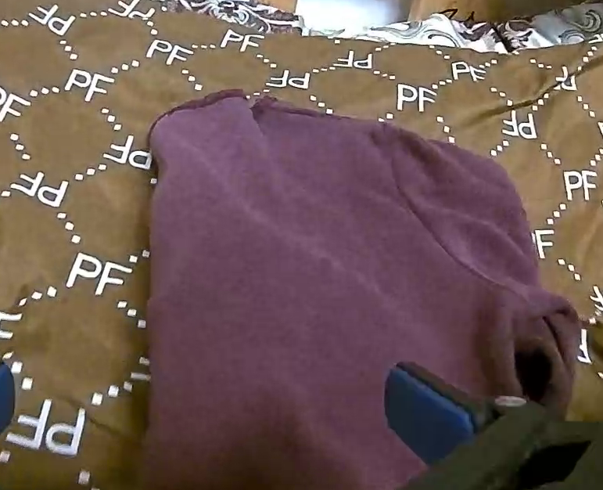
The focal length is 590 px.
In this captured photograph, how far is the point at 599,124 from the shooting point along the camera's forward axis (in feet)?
1.510

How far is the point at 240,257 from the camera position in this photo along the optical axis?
10.11 inches

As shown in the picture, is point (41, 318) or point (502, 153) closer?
point (41, 318)

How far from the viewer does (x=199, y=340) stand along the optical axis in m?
0.223

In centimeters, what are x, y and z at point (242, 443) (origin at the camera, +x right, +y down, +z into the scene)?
(-2.0, 7.2, 20.4)

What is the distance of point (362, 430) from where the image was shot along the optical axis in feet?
0.736

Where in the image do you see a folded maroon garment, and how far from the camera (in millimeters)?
(321,278), 265 millimeters

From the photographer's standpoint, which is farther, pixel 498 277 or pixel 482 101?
pixel 482 101

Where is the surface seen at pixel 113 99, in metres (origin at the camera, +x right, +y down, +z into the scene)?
(-0.133, -0.105, 0.397)

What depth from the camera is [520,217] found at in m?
0.321

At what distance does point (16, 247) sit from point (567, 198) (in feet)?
1.293

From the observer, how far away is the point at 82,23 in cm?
42.2

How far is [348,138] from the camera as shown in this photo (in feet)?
1.225

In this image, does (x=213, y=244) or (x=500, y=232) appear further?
(x=500, y=232)

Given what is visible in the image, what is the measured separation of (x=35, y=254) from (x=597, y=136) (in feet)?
1.458

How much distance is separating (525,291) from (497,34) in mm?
390

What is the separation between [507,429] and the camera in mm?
91

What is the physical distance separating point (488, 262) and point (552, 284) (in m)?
0.110
